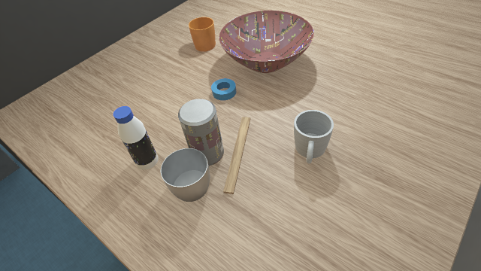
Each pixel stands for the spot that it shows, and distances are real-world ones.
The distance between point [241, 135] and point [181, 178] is 151mm.
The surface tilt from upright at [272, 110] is 90°.
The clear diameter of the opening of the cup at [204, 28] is 65mm.
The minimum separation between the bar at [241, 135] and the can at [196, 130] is 18mm.
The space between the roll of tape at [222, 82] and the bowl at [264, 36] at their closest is 43mm.
